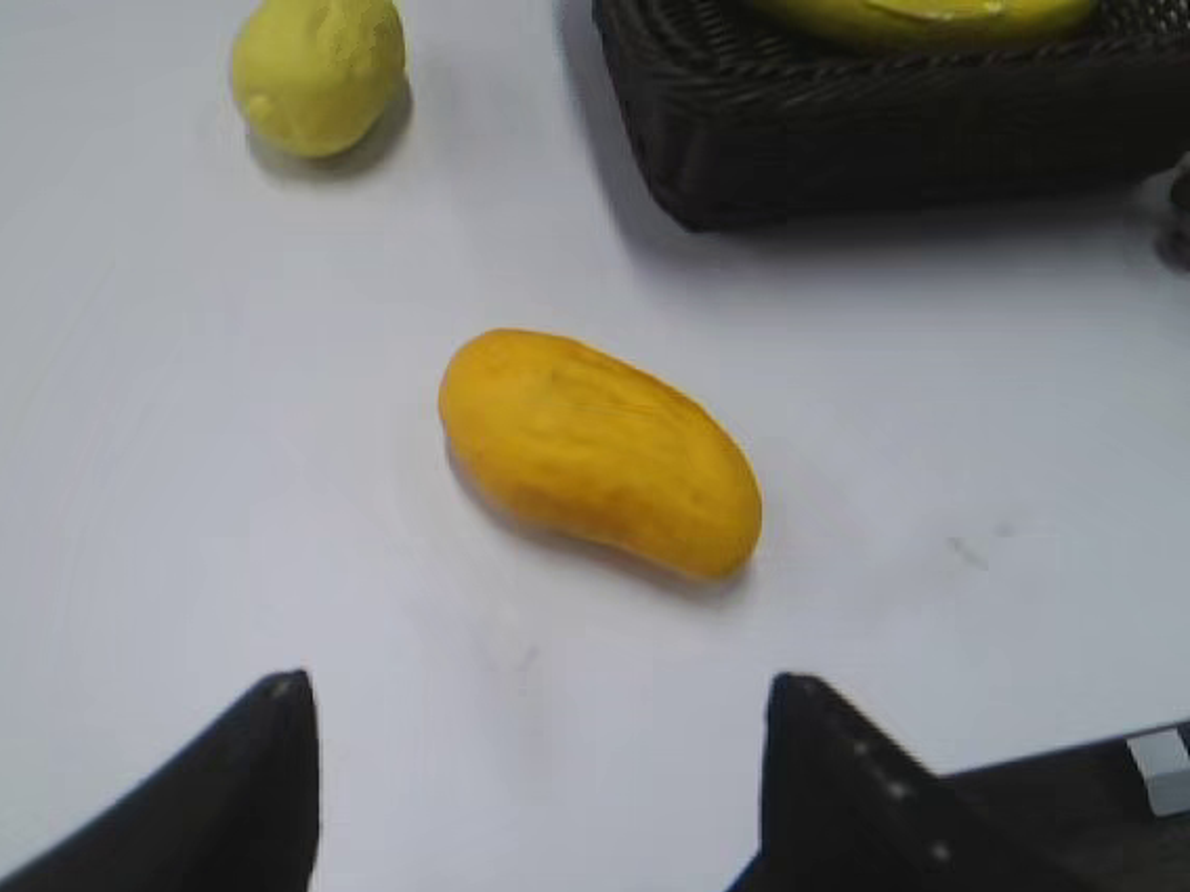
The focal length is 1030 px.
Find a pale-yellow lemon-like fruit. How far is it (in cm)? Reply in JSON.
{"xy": [320, 72], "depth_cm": 39.4}
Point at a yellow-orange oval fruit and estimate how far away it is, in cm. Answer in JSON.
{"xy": [601, 450], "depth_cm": 32.8}
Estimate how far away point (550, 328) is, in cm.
40.8
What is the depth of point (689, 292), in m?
0.421
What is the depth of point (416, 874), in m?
0.313
